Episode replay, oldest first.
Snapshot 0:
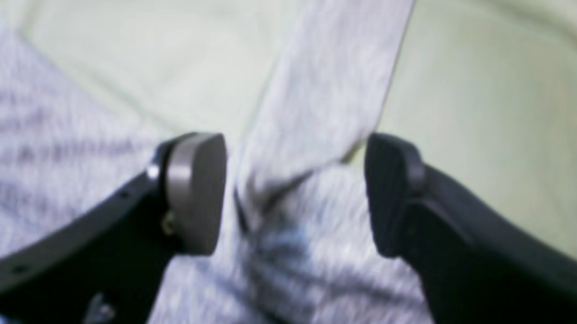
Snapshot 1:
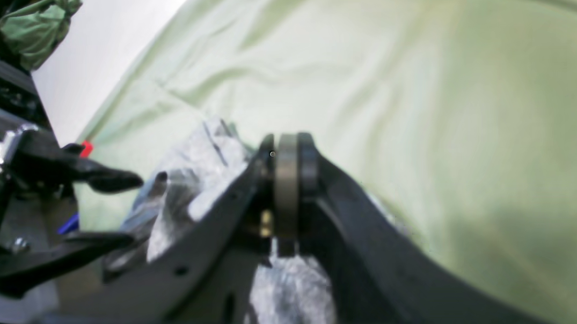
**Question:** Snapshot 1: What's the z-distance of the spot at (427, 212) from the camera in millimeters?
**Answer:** Around 192mm.

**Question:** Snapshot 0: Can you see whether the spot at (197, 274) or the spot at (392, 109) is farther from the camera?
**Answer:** The spot at (392, 109) is deeper.

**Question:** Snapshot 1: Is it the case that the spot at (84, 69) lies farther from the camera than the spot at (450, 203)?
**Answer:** Yep.

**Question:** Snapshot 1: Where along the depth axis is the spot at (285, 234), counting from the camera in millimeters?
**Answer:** Somewhere near 94mm.

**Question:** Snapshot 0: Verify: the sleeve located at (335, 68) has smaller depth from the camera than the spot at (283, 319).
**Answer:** Nope.

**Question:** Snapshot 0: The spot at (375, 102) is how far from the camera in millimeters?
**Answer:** About 225mm.

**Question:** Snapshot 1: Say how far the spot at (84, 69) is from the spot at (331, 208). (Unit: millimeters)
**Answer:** Roughly 766mm.

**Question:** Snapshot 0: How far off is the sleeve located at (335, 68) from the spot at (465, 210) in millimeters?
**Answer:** roughly 193mm

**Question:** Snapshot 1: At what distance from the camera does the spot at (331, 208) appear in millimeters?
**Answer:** The spot at (331, 208) sits about 78mm away.

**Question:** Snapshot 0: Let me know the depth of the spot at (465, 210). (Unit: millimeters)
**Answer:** About 65mm from the camera.

